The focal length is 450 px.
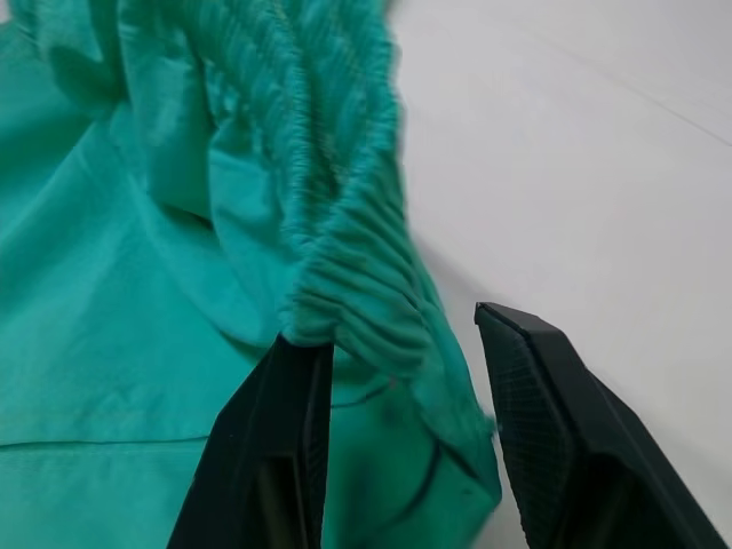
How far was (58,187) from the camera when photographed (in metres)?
0.141

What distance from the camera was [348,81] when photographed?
0.237 ft

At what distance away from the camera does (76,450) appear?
116 millimetres

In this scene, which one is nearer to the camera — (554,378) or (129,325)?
(554,378)

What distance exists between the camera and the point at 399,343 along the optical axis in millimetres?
76

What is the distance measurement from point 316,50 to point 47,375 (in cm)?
11.2

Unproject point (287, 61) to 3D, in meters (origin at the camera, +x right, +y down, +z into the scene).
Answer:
(-0.013, -0.038, 0.080)

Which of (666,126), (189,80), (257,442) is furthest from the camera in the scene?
(666,126)

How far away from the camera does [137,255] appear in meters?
0.136

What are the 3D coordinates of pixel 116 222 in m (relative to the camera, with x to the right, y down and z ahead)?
(-0.076, -0.016, 0.140)

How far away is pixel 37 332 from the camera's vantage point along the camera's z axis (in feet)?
0.417

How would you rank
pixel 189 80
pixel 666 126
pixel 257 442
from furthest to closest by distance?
pixel 666 126 → pixel 189 80 → pixel 257 442

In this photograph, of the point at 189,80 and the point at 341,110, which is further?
the point at 189,80

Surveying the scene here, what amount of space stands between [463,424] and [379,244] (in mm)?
41

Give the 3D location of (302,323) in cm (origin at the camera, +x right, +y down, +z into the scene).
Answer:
(-0.9, 0.7, 6.8)

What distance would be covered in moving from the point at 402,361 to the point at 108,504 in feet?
0.299

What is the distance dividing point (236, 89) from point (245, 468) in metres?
0.081

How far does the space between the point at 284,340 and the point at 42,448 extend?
9.2cm

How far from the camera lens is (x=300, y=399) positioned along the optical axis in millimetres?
66

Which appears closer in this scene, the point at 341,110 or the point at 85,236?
the point at 341,110

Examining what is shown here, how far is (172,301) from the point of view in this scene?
13.2cm

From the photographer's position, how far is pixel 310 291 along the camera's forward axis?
0.067 m
